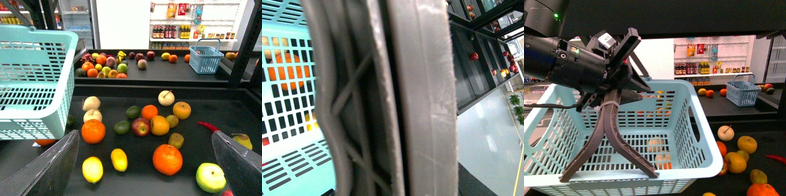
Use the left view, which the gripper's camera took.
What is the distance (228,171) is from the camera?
0.282ft

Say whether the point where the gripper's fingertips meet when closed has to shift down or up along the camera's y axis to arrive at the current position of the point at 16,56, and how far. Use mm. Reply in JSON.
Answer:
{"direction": "up", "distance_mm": 155}

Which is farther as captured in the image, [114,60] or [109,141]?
[114,60]

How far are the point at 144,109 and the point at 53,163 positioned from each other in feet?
2.364

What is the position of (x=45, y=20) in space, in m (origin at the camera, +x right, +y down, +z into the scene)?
(-0.584, -0.545, 1.104)

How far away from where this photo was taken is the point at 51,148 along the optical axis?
0.079 m

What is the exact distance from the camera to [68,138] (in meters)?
0.088

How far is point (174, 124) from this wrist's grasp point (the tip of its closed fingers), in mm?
669

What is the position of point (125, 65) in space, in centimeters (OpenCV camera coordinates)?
(-5.6, -31.7, 149.7)

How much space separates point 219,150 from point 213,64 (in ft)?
4.793

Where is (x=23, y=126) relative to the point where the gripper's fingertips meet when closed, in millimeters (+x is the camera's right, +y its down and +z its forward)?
(-236, 33, 241)

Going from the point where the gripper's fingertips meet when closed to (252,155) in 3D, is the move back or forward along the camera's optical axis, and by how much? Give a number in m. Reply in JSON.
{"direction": "back", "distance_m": 0.025}

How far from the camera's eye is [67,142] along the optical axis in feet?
0.278

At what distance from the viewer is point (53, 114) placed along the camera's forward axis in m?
0.317

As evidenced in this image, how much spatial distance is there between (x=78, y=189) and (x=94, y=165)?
0.281 ft

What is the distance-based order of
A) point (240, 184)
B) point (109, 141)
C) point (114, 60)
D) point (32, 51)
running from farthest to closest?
point (114, 60)
point (109, 141)
point (32, 51)
point (240, 184)

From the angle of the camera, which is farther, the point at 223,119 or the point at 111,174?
the point at 223,119

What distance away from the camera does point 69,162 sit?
88 mm

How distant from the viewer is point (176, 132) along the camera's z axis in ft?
2.398

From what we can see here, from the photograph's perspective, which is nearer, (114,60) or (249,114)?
(249,114)

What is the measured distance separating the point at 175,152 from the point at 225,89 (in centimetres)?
60.6

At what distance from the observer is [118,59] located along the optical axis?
174.0 cm

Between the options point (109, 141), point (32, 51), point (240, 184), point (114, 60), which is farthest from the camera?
point (114, 60)

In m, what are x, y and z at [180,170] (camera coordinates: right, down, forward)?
(0.175, 0.246, 0.567)

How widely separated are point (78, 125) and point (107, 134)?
0.475 feet

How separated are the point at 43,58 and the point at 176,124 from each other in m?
0.583

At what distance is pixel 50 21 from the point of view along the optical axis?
111.8 cm
